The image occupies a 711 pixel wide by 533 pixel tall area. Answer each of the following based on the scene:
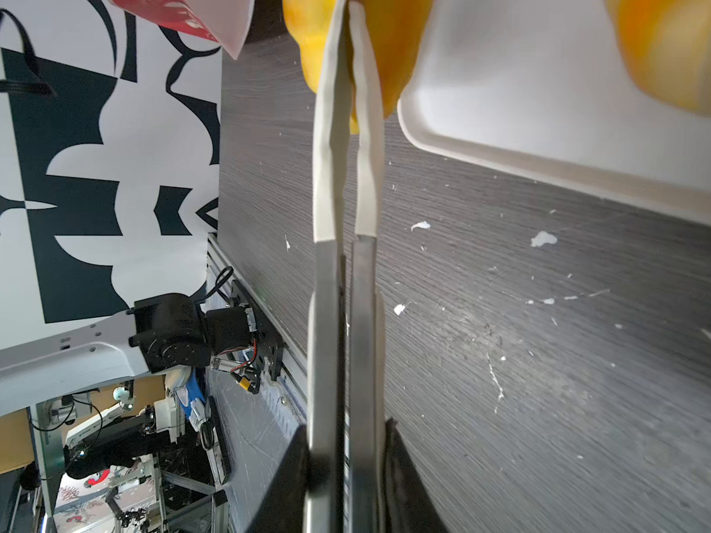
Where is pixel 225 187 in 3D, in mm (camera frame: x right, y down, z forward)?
(-247, -139, 555)

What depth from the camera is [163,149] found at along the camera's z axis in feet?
1.879

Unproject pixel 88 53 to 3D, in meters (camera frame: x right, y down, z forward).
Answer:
(-0.433, -0.324, 0.473)

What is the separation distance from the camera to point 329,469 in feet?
0.264

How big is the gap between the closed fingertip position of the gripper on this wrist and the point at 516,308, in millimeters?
115

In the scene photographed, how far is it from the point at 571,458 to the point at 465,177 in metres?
0.143

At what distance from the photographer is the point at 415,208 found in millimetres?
209

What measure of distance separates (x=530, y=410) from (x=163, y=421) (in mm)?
1351

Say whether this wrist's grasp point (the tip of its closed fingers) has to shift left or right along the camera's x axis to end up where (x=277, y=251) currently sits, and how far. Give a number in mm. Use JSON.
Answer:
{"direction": "left", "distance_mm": 101}

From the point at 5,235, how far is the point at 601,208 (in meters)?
0.772

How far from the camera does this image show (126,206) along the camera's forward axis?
566mm

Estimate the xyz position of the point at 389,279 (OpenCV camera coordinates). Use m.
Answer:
(0.025, 0.009, 0.232)

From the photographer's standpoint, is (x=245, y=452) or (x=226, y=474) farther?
(x=226, y=474)

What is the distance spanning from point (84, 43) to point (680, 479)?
0.775 m

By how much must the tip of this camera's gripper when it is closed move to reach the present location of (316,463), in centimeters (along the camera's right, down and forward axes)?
(-0.6, -0.1, -1.3)

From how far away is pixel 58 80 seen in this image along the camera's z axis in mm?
461

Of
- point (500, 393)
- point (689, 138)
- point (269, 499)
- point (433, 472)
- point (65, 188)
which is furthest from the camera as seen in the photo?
point (65, 188)

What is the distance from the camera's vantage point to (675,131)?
112mm

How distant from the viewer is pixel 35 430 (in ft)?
2.235

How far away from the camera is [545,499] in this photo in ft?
0.502

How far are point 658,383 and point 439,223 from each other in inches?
4.72

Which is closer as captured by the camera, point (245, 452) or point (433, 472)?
point (433, 472)

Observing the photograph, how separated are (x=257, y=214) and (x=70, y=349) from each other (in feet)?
0.838

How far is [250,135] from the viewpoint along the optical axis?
440 mm

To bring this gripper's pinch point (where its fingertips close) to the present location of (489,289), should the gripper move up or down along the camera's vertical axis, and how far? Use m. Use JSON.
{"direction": "up", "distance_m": 0.039}

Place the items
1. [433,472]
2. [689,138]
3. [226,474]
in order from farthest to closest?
[226,474] > [433,472] > [689,138]

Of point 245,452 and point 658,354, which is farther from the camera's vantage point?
point 245,452
